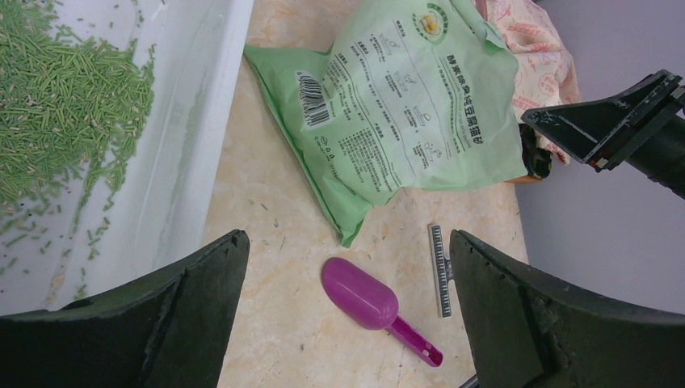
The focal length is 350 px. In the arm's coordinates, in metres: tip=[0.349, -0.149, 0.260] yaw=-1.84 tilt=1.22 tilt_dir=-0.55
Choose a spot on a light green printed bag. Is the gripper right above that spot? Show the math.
Light green printed bag: at (391, 105)
Where the gripper would land: (197, 264)
Gap right in the picture ≈ 0.162 m
Gap up in the picture ≈ 0.177 m
Picture right, in the arm's axes = (cos(yaw), sin(yaw)) = (cos(-1.84), sin(-1.84)) = (-0.266, -0.964)
Picture up, in the arm's axes = (-sin(yaw), cos(yaw)) = (0.964, -0.266)
Move = gap right × picture right + gap up × picture up = 0.162 × (-0.266, -0.964) + 0.177 × (0.964, -0.266) = (0.128, -0.203) m
New position = tip + move = (0.349, -0.149) + (0.128, -0.203) = (0.477, -0.352) m
Distance to move = √(0.128² + (-0.203)²) = 0.240 m
Lined up (within 0.02 m)? 0.240 ≥ 0.02, so no
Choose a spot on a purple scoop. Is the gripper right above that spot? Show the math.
Purple scoop: at (364, 298)
Where the gripper would land: (197, 264)
Gap right in the picture ≈ 0.192 m
Gap up in the picture ≈ -0.034 m
Picture right, in the arm's axes = (cos(yaw), sin(yaw)) = (cos(-1.84), sin(-1.84)) = (-0.266, -0.964)
Picture up, in the arm's axes = (-sin(yaw), cos(yaw)) = (0.964, -0.266)
Move = gap right × picture right + gap up × picture up = 0.192 × (-0.266, -0.964) + (-0.034) × (0.964, -0.266) = (-0.084, -0.176) m
New position = tip + move = (0.349, -0.149) + (-0.084, -0.176) = (0.265, -0.325) m
Distance to move = √((-0.084)² + (-0.176)²) = 0.195 m
Lined up (within 0.02 m)? 0.195 ≥ 0.02, so no
